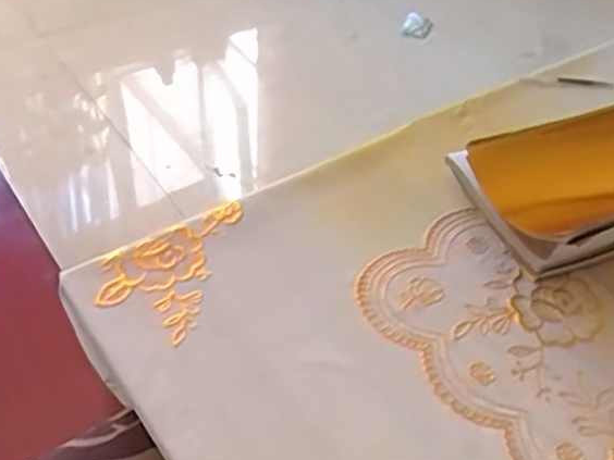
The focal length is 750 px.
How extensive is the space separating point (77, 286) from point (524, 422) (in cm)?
32.7

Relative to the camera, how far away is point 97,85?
8.768ft

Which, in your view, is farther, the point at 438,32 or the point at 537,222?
the point at 438,32

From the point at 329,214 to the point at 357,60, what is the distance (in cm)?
118.4

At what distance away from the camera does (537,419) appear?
487mm

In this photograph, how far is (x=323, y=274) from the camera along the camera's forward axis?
56.6 cm

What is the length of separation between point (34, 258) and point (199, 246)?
0.349 metres

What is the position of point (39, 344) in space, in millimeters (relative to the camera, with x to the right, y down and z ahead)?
(-275, 118, 785)

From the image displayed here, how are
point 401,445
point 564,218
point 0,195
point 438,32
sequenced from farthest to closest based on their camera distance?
point 438,32 > point 0,195 > point 564,218 > point 401,445

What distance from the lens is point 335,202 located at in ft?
2.010

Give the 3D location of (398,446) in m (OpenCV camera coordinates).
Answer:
(0.059, 0.138, 0.470)

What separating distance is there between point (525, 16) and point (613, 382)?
1.392 metres

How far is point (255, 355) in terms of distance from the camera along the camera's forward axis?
0.517 metres

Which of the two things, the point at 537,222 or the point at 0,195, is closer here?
the point at 537,222

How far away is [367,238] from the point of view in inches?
23.20

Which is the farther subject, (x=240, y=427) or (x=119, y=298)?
(x=119, y=298)

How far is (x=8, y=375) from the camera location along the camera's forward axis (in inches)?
30.43

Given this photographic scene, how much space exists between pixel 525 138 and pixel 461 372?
0.205m

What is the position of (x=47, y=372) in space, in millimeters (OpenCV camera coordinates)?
(-261, 144, 768)

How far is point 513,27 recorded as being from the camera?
1.693 m

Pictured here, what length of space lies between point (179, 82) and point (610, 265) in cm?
221.0

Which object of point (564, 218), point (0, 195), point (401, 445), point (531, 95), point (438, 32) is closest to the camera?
point (401, 445)

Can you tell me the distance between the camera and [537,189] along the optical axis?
54.3 cm
